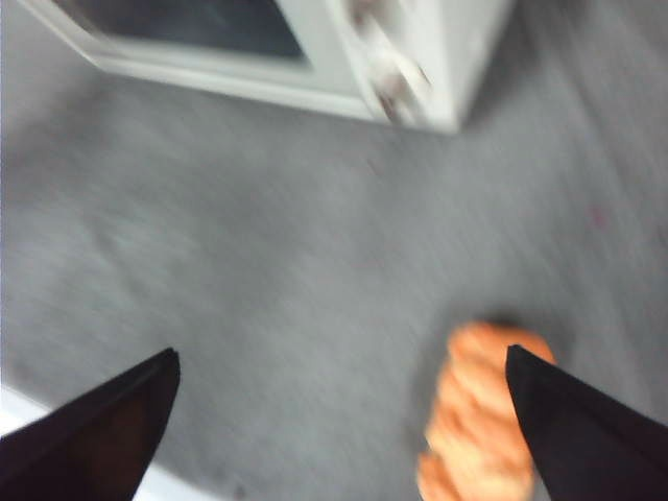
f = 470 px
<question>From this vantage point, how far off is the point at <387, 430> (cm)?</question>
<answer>It's 29.4cm away.</answer>
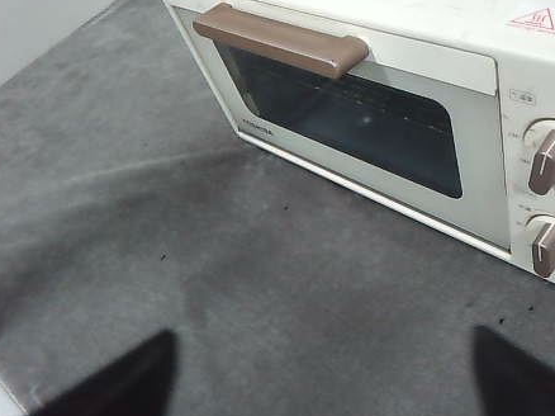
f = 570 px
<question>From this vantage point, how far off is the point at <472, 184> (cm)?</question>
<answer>It's 35.3cm away.</answer>
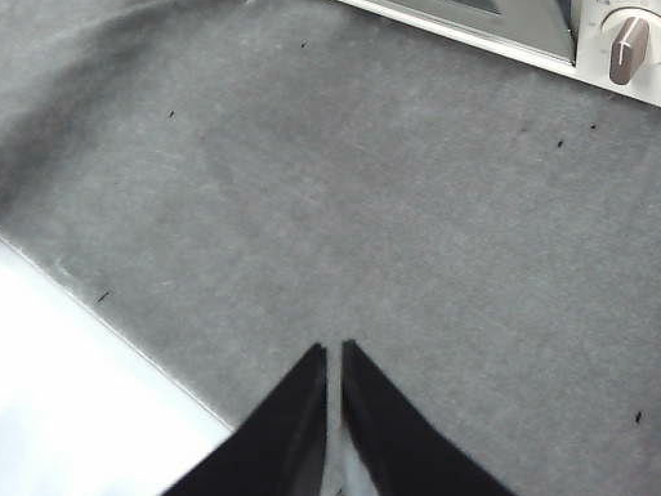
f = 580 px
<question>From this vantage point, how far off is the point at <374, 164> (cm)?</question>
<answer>It's 39.9cm away.</answer>
